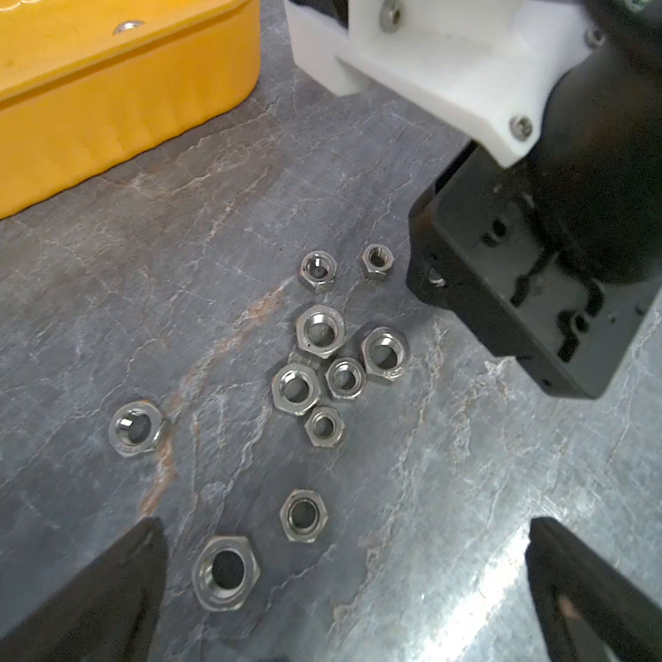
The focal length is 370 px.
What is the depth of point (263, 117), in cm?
23.7
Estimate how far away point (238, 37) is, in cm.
19.0
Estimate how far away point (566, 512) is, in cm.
17.4
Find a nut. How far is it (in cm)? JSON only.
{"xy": [224, 569], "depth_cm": 15.3}
